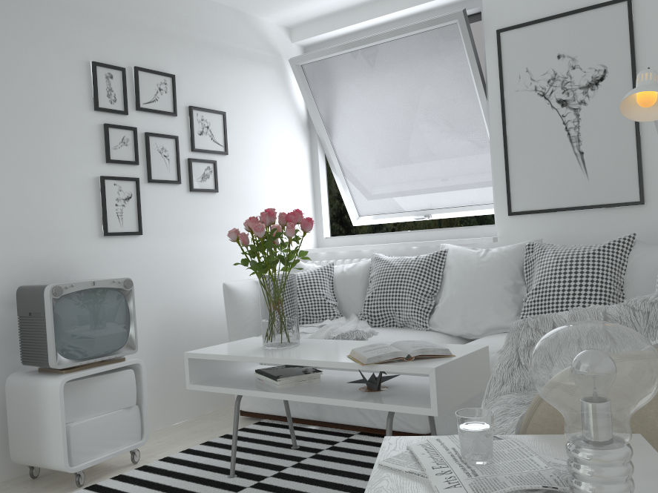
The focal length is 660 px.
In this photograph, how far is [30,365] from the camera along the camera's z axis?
9.13 ft

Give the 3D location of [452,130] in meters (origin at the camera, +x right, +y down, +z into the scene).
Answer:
(0.80, -0.75, 4.25)

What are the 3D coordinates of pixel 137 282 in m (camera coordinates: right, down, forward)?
(-1.02, 0.19, 3.50)

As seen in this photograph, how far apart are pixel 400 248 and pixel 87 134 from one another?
1991mm

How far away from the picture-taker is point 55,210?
3136 millimetres

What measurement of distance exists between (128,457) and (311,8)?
116 inches

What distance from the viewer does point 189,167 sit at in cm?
382

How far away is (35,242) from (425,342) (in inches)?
72.9

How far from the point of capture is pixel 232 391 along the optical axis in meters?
2.69

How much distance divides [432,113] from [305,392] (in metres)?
2.36

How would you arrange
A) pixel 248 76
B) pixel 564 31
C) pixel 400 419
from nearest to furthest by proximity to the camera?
pixel 400 419 < pixel 564 31 < pixel 248 76

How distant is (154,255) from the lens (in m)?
3.60

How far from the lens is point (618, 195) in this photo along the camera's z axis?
344 cm

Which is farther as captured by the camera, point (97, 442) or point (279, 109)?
point (279, 109)

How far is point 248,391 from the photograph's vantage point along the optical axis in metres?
2.63

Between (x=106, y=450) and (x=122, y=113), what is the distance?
67.0 inches

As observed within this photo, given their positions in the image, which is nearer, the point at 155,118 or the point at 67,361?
the point at 67,361

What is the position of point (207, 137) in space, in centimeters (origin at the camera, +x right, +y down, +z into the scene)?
(-73, -65, 395)

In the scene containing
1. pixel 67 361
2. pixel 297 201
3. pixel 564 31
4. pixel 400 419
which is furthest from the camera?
pixel 297 201

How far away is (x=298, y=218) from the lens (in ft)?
9.37

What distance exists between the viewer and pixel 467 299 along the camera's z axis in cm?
334

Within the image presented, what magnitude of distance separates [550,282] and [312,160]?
86.3 inches

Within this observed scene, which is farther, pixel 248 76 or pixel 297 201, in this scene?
pixel 297 201
